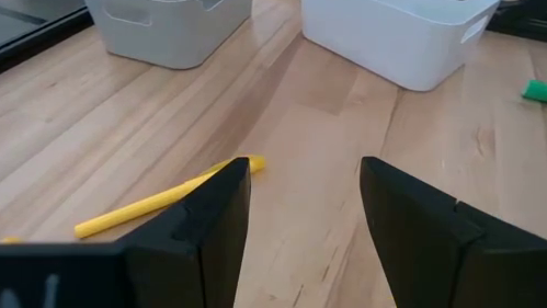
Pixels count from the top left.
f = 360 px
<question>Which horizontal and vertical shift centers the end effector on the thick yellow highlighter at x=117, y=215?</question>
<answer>You'd go 117 mm left and 91 mm down.</answer>
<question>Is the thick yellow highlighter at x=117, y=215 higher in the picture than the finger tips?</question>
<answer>No.</answer>
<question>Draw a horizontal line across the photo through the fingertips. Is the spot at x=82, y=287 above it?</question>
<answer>No.</answer>
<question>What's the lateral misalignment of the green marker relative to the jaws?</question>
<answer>263 mm right to line up with the green marker.</answer>
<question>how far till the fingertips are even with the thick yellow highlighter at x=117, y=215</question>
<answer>Estimated 105 mm.</answer>
